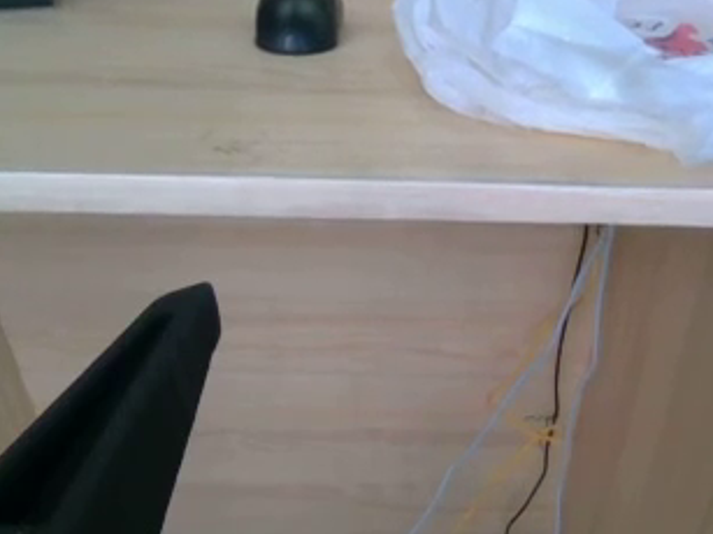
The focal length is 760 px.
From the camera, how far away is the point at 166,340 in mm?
115

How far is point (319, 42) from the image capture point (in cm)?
46.5

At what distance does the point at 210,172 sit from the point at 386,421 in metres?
0.71

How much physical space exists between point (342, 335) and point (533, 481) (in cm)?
35.7

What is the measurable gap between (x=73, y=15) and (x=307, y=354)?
50.5 centimetres

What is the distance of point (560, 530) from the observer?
3.265 feet

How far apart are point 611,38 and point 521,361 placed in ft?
2.20

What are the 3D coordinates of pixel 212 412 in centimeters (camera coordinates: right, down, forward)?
(-19.0, 19.5, 101.6)

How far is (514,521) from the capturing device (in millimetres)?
1066

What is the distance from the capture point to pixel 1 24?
0.52 m

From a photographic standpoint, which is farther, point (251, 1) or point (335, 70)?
point (251, 1)

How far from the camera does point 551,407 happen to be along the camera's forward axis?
0.94 meters

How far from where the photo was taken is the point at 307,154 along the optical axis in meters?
0.35

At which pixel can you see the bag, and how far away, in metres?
[670,24], 0.473 metres

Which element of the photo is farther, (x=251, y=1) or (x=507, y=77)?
(x=251, y=1)

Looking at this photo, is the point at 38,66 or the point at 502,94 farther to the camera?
the point at 38,66

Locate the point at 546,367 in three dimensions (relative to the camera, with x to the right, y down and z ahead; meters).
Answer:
(0.236, 0.126, 0.908)

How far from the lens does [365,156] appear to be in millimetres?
343
